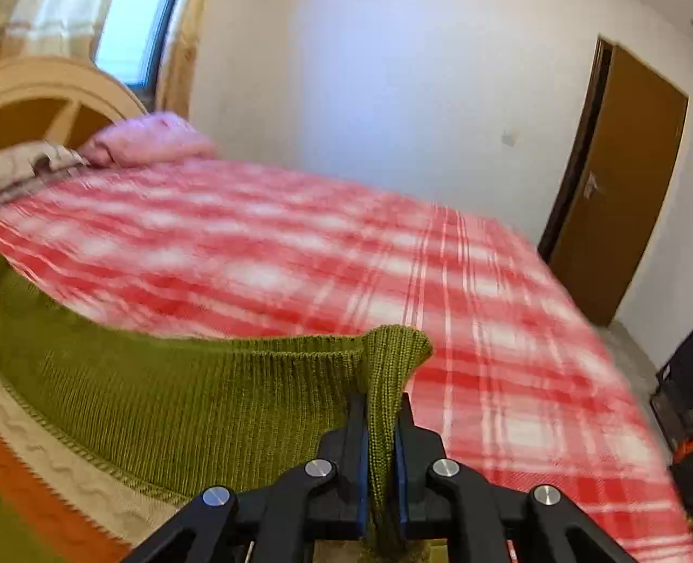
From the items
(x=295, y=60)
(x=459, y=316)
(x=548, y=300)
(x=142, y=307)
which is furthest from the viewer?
(x=295, y=60)

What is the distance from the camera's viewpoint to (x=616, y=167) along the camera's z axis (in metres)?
1.50

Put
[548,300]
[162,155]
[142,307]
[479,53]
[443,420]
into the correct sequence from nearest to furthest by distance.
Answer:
[443,420]
[142,307]
[548,300]
[162,155]
[479,53]

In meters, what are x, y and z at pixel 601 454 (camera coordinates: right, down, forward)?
(0.247, 0.164, 0.219)

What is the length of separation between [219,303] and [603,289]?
8.160 feet

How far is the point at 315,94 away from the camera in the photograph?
188.4cm

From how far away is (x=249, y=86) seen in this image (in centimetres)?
190.4

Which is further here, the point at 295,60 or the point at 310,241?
the point at 295,60

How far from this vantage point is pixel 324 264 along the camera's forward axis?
49.2 cm

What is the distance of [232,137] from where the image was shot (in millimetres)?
2074

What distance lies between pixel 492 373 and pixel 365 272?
24.4 centimetres

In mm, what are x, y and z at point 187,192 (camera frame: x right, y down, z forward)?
(-407, -233, 761)

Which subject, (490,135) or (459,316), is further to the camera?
(490,135)

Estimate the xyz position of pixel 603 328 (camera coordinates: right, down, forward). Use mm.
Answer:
(1932, 306, 1940)

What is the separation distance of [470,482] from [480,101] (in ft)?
7.12

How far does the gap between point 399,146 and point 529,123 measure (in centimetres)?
85.7

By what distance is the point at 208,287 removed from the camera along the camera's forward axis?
373 millimetres

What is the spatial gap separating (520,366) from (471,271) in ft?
0.90

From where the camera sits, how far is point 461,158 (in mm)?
1889

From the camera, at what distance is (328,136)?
1987 mm

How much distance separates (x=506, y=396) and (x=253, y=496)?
301mm

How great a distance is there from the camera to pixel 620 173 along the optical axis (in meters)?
1.52

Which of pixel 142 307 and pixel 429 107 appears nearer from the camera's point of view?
pixel 142 307
